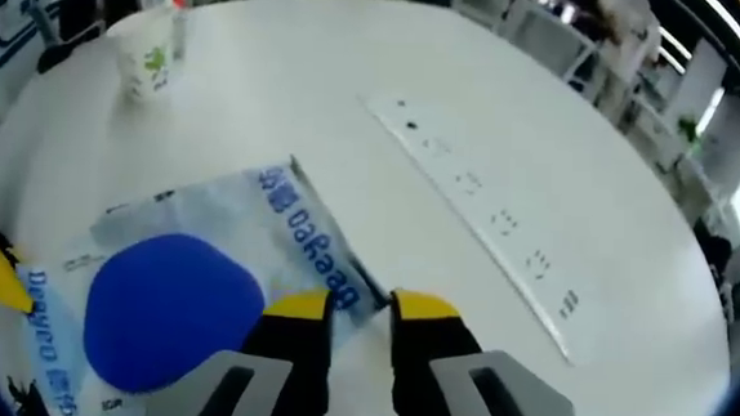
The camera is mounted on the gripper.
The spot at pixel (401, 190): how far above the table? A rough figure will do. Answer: roughly 0 mm
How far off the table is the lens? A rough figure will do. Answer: roughly 136 mm
